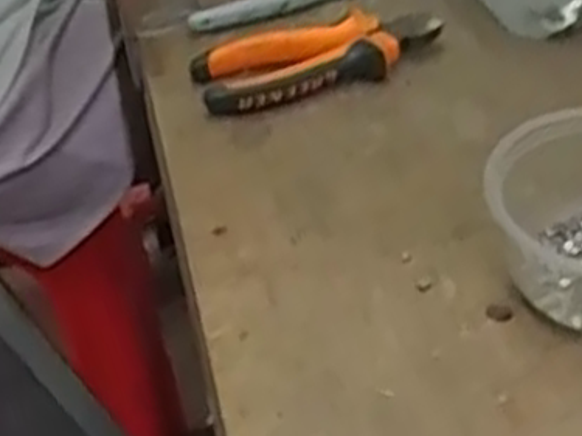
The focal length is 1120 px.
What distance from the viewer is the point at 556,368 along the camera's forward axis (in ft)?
1.659

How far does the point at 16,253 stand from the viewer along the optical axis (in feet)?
3.380

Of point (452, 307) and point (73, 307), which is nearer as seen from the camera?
point (452, 307)

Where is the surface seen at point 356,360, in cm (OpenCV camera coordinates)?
(3.0, 6.5, 51.0)

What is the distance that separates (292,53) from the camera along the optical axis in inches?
25.91

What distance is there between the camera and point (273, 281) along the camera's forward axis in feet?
1.770

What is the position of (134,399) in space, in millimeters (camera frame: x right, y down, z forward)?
(-170, 197, 1220)

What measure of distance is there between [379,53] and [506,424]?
0.850ft

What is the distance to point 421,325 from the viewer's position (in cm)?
52.5

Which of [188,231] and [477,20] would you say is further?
[477,20]

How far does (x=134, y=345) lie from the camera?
116.7 centimetres

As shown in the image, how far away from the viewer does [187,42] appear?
0.710 meters

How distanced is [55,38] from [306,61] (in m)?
0.354

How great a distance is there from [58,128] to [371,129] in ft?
1.261

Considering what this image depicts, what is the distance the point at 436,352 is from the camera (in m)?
0.516

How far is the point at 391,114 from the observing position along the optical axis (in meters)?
0.642

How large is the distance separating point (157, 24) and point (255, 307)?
25.8 cm

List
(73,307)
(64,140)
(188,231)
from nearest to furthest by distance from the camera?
1. (188,231)
2. (64,140)
3. (73,307)

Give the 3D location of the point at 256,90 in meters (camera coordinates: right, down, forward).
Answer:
(-0.019, -0.072, 0.635)

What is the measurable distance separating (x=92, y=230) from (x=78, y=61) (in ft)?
0.535

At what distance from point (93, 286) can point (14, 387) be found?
26.0cm

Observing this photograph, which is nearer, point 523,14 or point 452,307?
point 452,307

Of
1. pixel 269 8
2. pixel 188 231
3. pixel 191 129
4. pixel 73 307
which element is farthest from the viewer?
pixel 73 307
